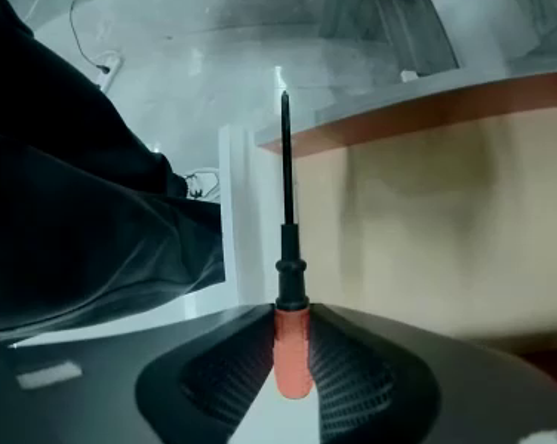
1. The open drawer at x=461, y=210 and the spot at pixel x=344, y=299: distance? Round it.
12 cm
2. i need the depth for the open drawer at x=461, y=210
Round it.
13 cm
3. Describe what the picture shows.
A gripper with dark textured fingers holds a screwdriver with a red and black handle beside what looks like an open drawer, with a person's dark-trousered leg at the left.
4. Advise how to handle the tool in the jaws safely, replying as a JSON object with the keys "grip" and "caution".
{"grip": "hold it firmly by the handle", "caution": "keep the tip pointed away from people"}
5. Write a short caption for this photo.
Gripper holding a screwdriver
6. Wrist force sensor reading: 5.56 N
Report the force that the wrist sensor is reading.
The wrist force sensor reads 5.56 N.
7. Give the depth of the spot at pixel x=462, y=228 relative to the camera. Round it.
13 cm
